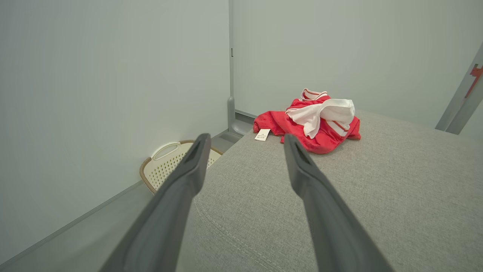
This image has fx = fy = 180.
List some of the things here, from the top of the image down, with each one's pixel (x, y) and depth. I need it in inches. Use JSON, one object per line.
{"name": "white cloth", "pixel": [341, 112], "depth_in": 12.1}
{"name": "red jacket", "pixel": [330, 134], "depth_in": 13.1}
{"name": "beige plastic laundry basket", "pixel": [154, 170], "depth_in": 23.7}

